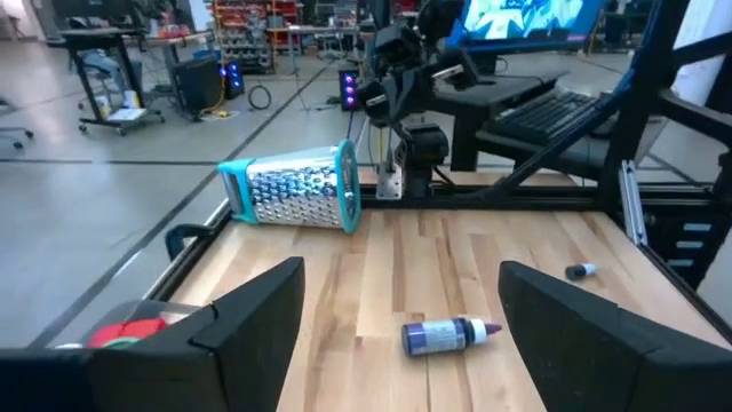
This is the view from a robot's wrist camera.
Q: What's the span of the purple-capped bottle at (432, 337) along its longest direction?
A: Approximately 4.9 in.
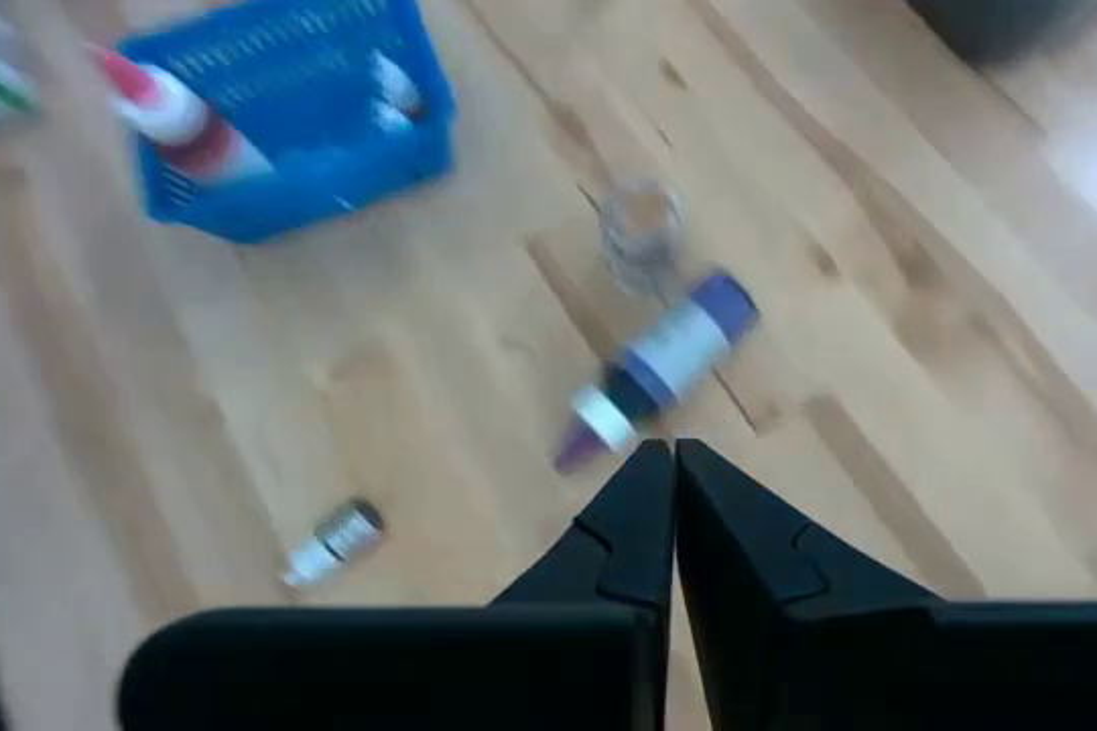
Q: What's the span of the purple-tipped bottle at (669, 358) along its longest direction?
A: Approximately 4.7 in.
